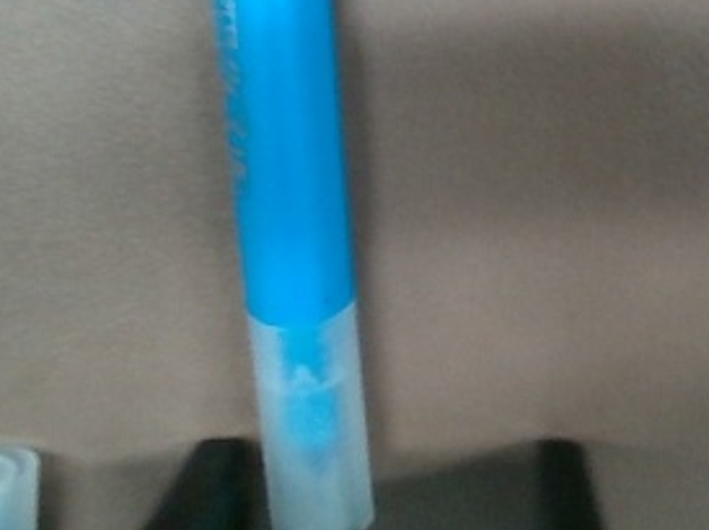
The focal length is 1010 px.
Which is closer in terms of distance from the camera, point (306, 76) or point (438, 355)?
point (306, 76)

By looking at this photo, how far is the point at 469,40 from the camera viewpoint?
13.6 cm

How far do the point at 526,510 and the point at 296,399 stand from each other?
1.65 inches

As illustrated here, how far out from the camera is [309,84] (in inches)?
5.11

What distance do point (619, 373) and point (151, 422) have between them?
71 millimetres

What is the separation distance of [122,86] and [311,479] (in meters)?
0.06

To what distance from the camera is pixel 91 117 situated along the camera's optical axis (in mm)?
145

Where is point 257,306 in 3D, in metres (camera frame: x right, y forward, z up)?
(-0.013, 0.140, -0.005)

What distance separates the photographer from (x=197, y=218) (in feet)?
0.48

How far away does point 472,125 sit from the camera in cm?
14.0

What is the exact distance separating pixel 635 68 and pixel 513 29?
0.059ft

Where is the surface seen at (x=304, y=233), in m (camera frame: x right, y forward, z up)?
(-0.006, 0.135, 0.004)

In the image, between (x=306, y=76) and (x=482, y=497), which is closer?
(x=306, y=76)

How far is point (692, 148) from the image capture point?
13.8 centimetres

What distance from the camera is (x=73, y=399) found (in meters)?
0.16

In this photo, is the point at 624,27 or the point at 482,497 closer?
the point at 624,27

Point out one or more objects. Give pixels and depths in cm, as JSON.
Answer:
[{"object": "bright blue marker", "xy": [265, 32], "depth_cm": 12.7}]

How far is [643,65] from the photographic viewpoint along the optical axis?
0.14m
